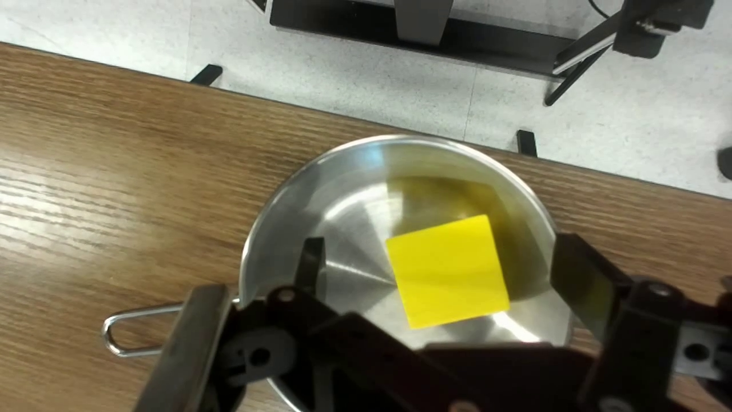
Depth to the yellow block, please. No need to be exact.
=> 7 inches, roughly.
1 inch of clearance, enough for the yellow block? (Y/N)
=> N
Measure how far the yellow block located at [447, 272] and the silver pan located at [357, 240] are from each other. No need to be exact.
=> Close to 2 inches.
